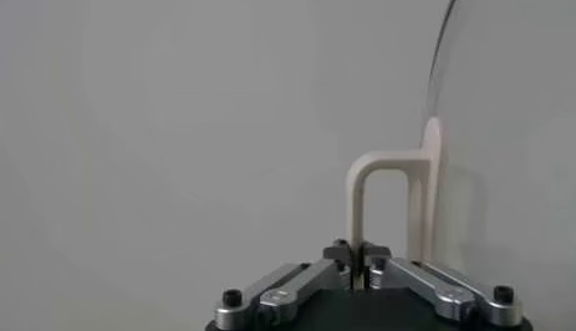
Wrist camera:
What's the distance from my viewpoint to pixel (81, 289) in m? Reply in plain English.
Roughly 0.727m from the viewpoint.
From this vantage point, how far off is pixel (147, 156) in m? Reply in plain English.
0.635m from the camera.
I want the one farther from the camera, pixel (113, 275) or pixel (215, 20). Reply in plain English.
Pixel (113, 275) sits farther back.
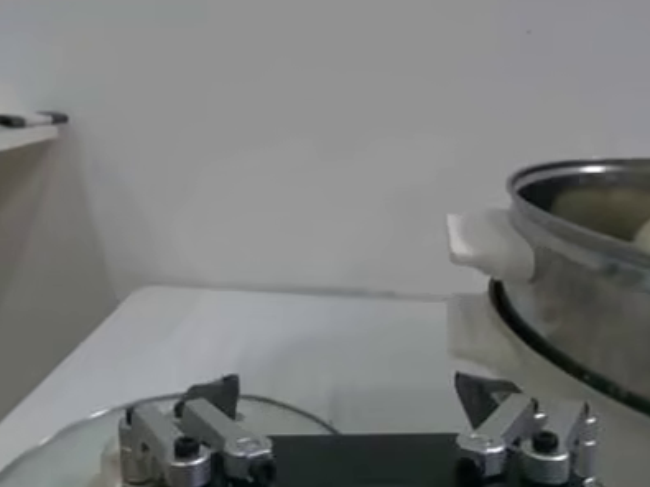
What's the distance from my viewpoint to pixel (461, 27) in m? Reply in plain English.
Roughly 0.596m from the viewpoint.
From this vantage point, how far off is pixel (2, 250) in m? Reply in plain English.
0.733m from the camera.
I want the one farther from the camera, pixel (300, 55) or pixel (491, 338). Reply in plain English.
Pixel (300, 55) sits farther back.
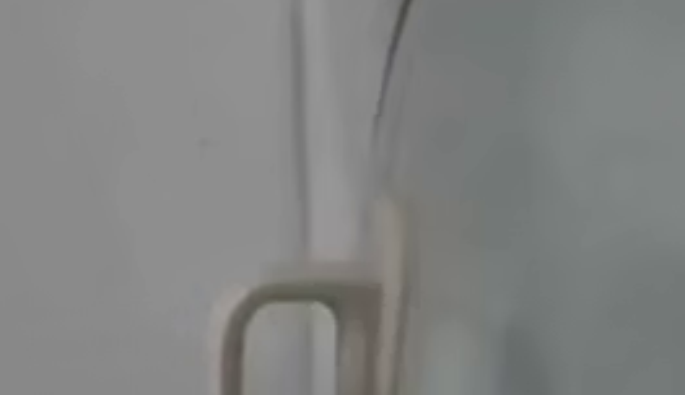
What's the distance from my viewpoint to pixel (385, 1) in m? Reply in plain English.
Roughly 0.378m from the viewpoint.
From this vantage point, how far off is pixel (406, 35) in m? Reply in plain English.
0.354m from the camera.
